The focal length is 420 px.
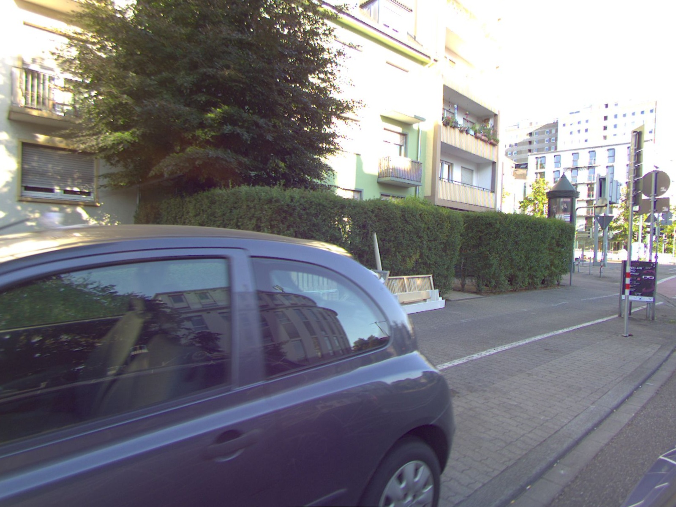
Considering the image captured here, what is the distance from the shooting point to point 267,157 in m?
10.1

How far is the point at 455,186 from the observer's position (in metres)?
22.1

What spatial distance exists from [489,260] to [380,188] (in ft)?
26.6

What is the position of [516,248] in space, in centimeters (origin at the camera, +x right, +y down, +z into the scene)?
(549, -15, 1298)

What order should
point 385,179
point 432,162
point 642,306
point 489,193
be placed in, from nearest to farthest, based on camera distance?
point 642,306 → point 385,179 → point 432,162 → point 489,193

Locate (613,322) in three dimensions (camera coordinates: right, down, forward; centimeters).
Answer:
(557, 133, 852)

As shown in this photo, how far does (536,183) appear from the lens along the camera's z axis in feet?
220

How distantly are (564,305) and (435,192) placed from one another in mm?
11400

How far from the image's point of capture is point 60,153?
11422 mm

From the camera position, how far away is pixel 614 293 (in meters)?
13.5

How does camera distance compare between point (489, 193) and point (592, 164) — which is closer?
point (489, 193)

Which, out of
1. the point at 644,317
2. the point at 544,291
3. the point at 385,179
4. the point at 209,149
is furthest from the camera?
the point at 385,179

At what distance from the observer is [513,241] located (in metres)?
12.8

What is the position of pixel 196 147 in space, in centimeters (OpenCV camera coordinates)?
(-284, -205, 837)

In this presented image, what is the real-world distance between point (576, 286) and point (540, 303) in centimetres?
573

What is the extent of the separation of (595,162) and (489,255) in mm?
72170

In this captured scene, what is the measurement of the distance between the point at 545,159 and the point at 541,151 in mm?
1824

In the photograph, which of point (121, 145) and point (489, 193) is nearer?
point (121, 145)

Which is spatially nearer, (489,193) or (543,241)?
(543,241)

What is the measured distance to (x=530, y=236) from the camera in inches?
525

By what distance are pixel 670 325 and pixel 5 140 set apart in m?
15.8

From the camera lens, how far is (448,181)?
21542mm

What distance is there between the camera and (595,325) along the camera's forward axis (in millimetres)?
8049
